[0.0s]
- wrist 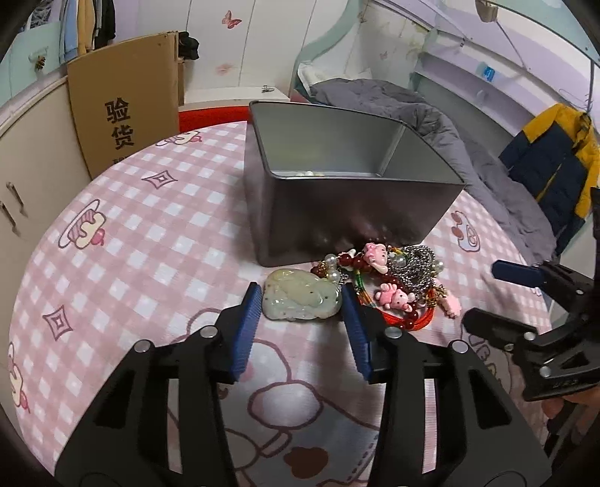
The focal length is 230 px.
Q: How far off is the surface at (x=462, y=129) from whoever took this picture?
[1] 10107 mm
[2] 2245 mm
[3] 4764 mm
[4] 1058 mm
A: 4
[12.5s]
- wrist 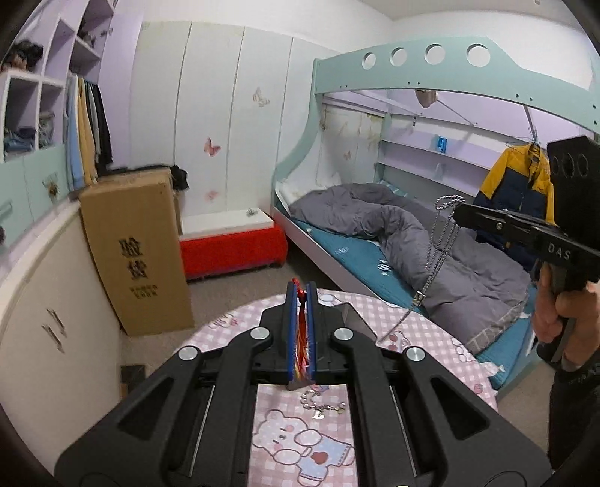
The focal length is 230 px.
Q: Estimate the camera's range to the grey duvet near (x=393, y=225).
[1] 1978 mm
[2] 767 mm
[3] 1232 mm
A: 3
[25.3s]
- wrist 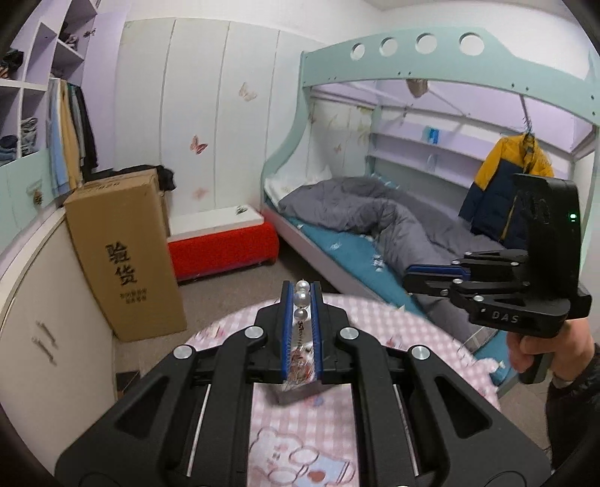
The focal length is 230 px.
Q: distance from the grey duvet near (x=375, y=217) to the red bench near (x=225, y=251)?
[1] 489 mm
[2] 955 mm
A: 2
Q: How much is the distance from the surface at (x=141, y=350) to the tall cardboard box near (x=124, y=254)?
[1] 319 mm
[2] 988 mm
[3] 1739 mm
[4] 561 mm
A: 4
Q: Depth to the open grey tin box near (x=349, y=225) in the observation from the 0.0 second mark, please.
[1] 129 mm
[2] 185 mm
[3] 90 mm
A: 1
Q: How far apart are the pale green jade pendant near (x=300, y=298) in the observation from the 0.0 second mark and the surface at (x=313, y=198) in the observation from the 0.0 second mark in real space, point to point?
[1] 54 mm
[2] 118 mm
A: 1
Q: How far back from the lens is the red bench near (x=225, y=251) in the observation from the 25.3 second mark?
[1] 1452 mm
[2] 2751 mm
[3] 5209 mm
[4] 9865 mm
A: 1
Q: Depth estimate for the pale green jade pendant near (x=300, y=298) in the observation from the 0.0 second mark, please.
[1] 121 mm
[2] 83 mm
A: 1
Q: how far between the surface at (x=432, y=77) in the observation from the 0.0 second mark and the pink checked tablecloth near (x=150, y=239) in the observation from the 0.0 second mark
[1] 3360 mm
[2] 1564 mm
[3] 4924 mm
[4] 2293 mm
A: 4
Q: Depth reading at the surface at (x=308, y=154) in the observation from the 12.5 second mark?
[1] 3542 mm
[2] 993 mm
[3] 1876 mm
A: 3
